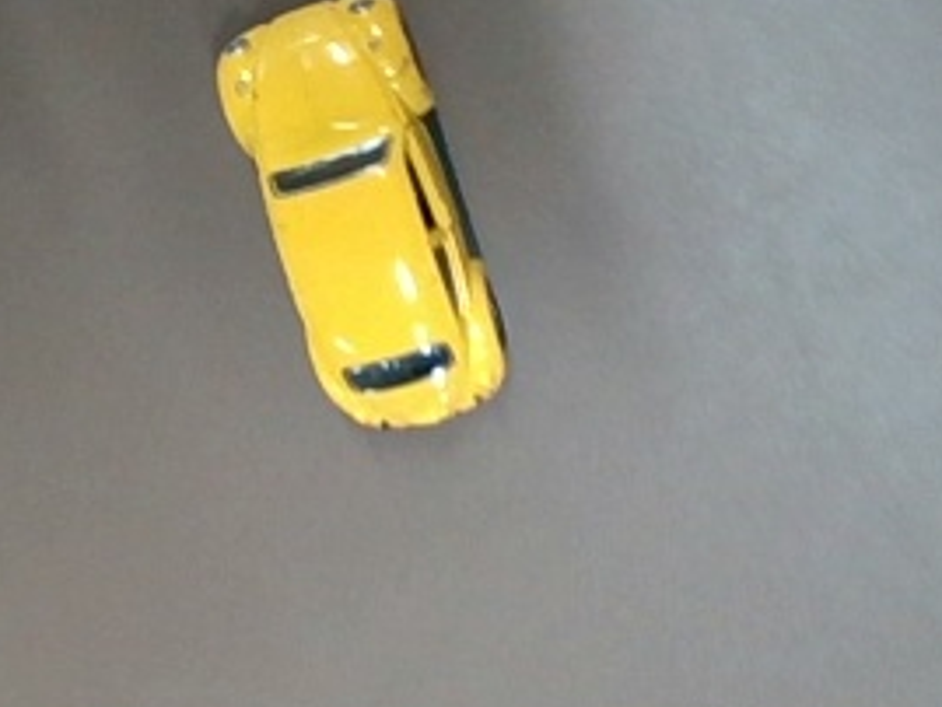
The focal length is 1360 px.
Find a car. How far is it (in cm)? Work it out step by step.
Location: (369, 208)
Endpoints: (293, 7), (439, 423)
Span in pixels = √((439 − 293)² + (423 − 7)²) = 441 px
Actual span ≈ 10.1 cm
Depth = focal length × actual span ÷ span in pixels = 1360 × 10.1 ÷ 441 = 31.1 cm
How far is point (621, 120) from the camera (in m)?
0.324
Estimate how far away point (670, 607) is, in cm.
34.1
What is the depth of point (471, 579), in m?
0.348
